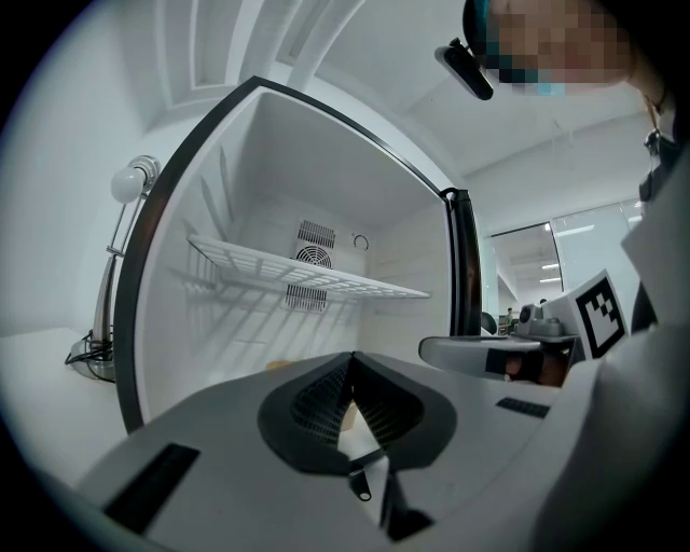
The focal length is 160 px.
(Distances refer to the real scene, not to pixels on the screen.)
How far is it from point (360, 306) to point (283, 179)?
0.341 metres

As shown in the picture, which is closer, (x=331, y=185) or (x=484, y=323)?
(x=331, y=185)

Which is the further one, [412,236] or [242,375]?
[412,236]

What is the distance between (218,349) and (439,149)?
9.184ft

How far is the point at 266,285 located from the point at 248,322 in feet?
0.265

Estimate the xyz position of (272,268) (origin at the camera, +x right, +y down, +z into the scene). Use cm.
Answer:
(-9.7, -0.8, 19.8)

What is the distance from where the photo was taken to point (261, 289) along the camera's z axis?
294 millimetres

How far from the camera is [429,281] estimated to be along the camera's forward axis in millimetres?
297

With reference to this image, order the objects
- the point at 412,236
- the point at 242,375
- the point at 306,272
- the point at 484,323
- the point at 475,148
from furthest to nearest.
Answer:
the point at 475,148
the point at 484,323
the point at 412,236
the point at 242,375
the point at 306,272

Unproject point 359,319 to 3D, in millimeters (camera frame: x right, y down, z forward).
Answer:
(30, 113, 405)

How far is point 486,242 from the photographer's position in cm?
178.7

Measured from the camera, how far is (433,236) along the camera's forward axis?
0.305 meters

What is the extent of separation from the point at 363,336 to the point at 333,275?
0.270 m

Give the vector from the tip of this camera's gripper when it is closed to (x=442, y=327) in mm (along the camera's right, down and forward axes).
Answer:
(161, 39, 148)

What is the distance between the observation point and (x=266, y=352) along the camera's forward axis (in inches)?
11.07

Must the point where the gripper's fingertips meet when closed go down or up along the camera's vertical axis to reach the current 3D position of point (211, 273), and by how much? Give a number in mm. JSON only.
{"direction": "up", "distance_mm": 57}

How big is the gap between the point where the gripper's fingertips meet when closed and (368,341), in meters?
0.304

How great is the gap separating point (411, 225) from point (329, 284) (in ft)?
0.783

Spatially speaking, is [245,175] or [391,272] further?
[391,272]

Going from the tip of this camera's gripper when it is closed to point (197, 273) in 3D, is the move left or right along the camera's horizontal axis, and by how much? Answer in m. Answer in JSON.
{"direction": "left", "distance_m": 0.180}

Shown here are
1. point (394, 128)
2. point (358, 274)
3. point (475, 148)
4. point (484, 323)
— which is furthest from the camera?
point (475, 148)

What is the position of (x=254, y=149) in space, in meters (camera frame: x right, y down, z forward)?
(-0.141, -0.192, 0.190)

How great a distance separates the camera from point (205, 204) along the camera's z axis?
4.94 inches

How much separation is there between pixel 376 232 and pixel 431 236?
168mm

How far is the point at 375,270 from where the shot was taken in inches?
16.72

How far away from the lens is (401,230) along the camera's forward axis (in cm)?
37.8

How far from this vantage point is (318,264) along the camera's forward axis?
0.358 meters
